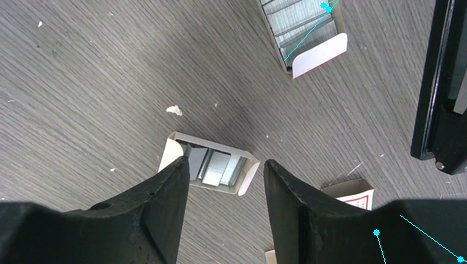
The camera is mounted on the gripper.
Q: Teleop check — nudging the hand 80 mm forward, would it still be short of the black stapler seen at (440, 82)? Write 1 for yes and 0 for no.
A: 0
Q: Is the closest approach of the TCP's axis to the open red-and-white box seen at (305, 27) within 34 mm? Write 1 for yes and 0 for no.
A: 0
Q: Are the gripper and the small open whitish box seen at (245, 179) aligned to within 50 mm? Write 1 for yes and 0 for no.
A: 1
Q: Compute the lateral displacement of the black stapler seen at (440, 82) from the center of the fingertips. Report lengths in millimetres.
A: Right 150 mm
